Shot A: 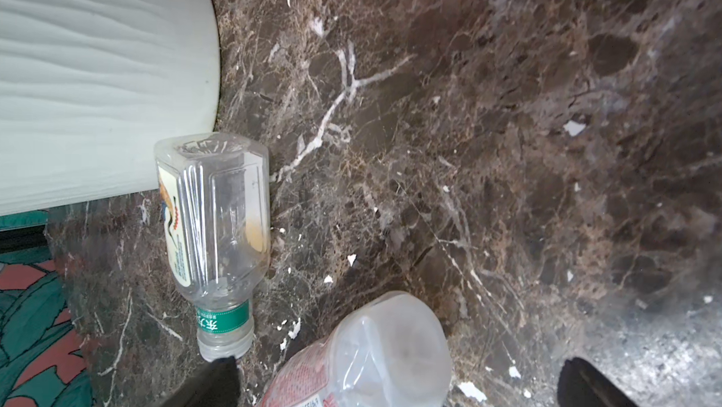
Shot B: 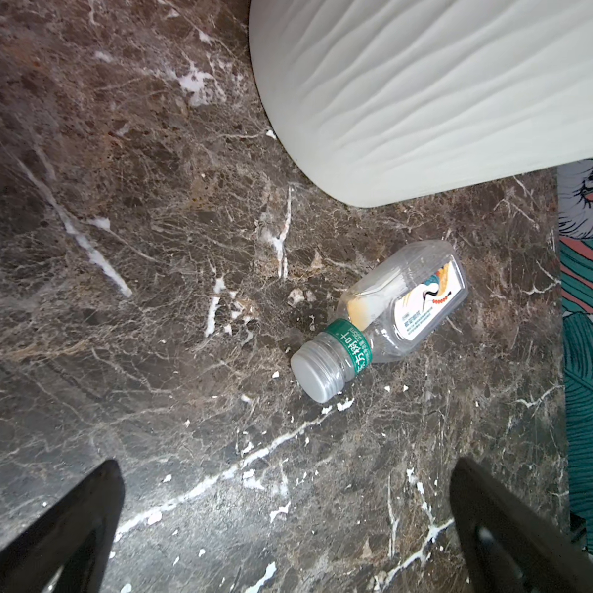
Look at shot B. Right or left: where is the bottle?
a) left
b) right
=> b
